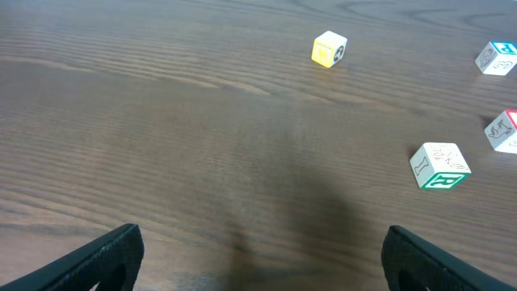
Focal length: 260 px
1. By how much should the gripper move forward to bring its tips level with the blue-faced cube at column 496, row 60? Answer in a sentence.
Moving straight along its axis, the tool tip reaches the level of the blue-faced cube at column 496, row 60 after 27.2 cm.
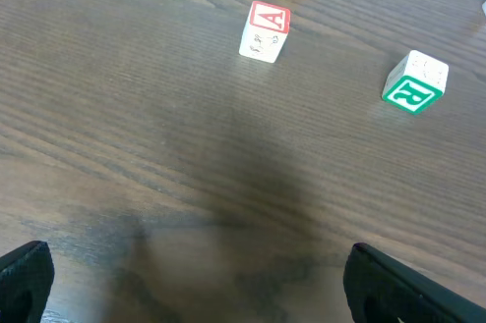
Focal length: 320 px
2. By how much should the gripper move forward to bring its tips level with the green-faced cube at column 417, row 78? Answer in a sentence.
Moving straight along its axis, the tool tip reaches the level of the green-faced cube at column 417, row 78 after 15.5 cm.
